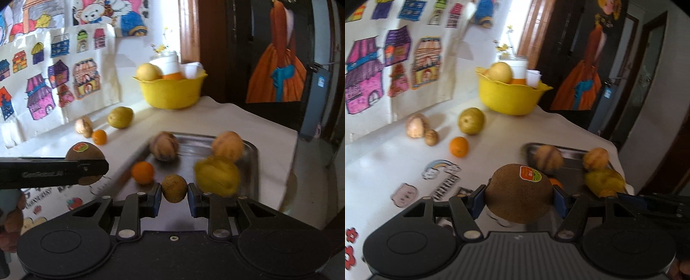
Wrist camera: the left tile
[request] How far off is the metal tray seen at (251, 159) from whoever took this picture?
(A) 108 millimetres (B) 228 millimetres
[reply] B
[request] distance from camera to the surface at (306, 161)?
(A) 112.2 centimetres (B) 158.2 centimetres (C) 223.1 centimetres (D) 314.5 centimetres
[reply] A
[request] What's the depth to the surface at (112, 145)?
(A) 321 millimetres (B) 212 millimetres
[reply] A
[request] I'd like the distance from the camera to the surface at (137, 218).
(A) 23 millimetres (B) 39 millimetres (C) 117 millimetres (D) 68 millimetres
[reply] D
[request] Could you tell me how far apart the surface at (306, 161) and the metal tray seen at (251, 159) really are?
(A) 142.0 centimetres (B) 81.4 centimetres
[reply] A
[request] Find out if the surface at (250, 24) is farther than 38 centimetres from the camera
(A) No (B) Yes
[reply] B
